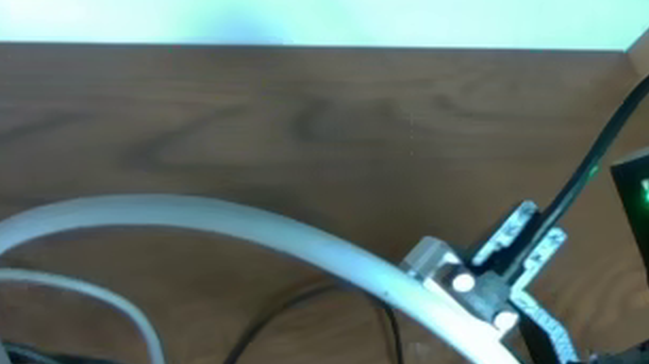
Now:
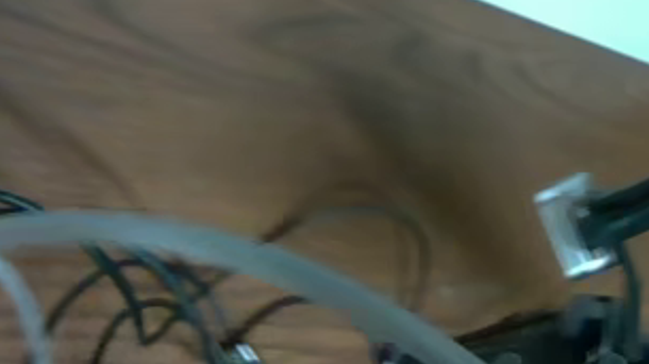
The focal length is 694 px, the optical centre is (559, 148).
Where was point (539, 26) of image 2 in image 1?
[452, 52]
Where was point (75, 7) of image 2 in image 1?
out of view
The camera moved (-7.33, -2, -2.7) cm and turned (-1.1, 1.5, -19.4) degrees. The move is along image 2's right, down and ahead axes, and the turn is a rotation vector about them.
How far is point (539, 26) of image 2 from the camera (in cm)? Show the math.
In image 1: (452, 52)
Lens distortion: small
Corrected for the turn = (452, 52) rotated by (1.1, -1.5, 19.4) degrees = (474, 5)
Parallax in x = 474 - 539 = -65 px
Pixels from centre = 474 - 559 = -85 px
Depth = (focal length * move right - pixels from centre * move ahead) / parallax = (694 * (-7.33) - (-85) * (-2.7)) / (-65) = (-5087.02 - 229.5) / (-65) = -5316.52 / (-65) = 81.8 cm
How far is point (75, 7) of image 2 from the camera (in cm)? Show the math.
In image 1: out of view, so can't triangulate
Depth by eye: about 42.8 cm
